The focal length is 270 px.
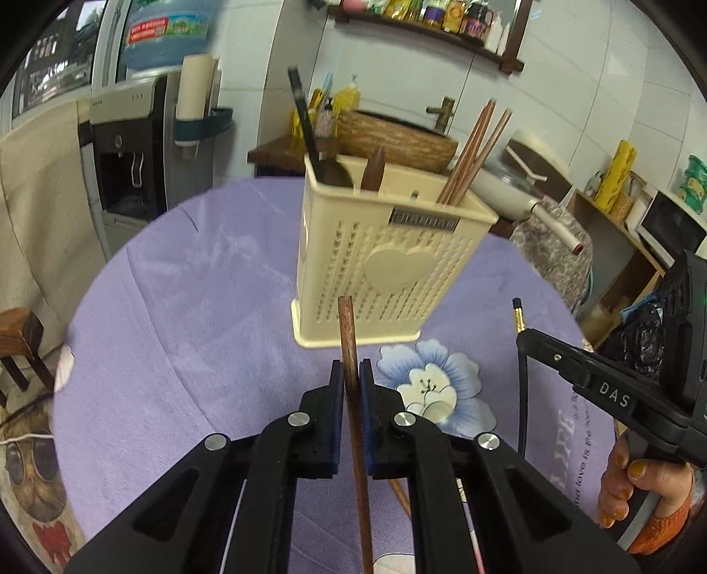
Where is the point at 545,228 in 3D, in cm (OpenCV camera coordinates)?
(56.8, -20.3, 63.6)

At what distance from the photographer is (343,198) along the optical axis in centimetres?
14.4

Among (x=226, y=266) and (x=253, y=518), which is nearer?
(x=253, y=518)

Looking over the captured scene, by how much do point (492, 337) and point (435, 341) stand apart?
3.41 inches

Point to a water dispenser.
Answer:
(128, 146)

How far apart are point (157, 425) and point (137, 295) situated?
152 millimetres

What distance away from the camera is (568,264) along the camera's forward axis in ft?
2.239

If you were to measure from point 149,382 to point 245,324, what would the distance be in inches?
4.34

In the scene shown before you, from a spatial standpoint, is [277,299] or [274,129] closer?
[277,299]

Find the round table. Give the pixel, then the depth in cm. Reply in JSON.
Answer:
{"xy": [199, 287], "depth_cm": 26.0}

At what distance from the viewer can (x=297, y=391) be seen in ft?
0.696

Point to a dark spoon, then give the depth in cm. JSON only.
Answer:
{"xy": [327, 170], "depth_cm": 18.1}

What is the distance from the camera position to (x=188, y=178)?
25.01 inches

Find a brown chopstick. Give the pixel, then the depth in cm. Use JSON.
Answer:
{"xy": [349, 345], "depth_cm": 12.1}

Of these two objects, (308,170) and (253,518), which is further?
(308,170)

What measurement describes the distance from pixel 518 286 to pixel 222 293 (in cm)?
43.4

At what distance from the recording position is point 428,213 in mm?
164

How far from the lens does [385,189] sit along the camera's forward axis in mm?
217

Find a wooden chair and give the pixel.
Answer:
(20, 340)

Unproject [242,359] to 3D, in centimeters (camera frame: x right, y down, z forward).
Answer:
(-9.6, 5.4, 21.9)

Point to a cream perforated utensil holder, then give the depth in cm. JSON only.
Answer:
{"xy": [389, 265], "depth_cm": 19.1}

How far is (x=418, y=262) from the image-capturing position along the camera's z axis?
194mm

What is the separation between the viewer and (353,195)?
0.142 metres
